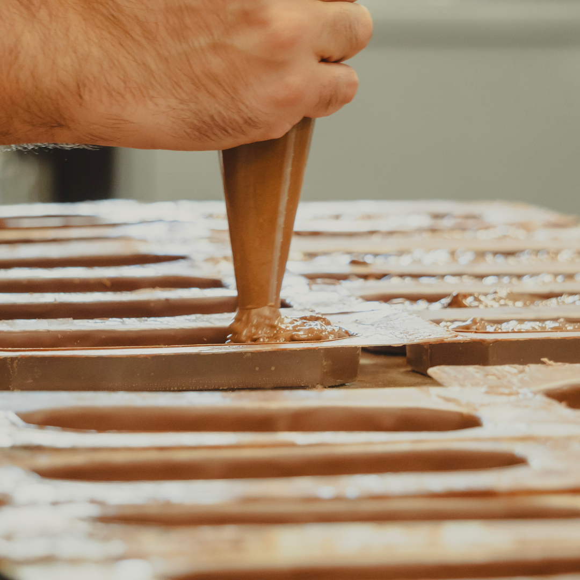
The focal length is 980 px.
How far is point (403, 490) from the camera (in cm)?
31.8
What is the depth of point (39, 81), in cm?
45.6
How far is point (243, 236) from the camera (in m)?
0.470
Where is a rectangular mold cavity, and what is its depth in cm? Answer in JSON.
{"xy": [276, 464], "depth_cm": 33.7}
